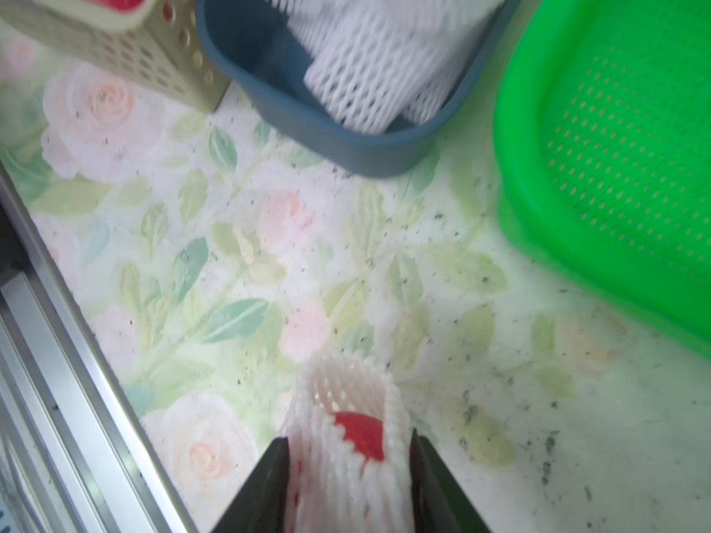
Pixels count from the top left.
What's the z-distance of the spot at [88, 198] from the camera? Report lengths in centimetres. 23.0 centimetres
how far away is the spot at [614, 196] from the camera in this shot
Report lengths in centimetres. 20.0 centimetres
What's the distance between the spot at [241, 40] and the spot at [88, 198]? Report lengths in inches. 6.4 inches
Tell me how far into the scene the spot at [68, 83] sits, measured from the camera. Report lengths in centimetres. 24.6 centimetres
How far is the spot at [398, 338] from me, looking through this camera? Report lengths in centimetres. 20.3 centimetres
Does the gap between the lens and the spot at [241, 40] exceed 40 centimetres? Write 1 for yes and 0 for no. 0
